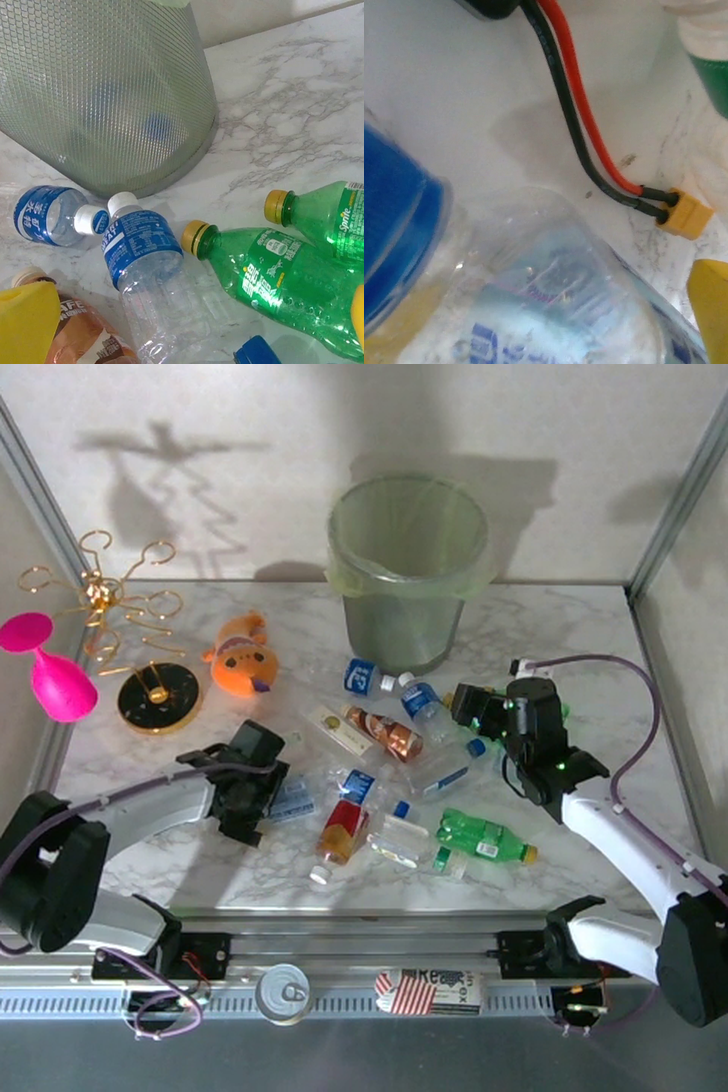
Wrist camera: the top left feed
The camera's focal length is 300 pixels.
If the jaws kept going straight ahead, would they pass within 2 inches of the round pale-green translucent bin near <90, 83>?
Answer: no
